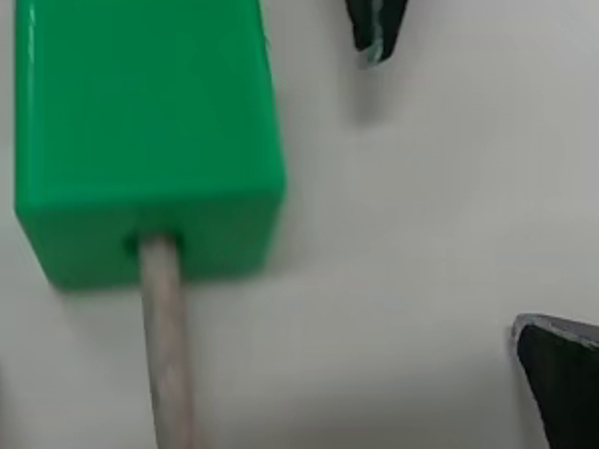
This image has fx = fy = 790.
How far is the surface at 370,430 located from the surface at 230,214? 3.4 centimetres
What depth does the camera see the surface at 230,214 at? 9.1 centimetres
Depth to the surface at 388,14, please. 9.9 centimetres
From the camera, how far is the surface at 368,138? 11.6 centimetres
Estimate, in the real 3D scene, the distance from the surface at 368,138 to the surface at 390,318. 2.6 centimetres
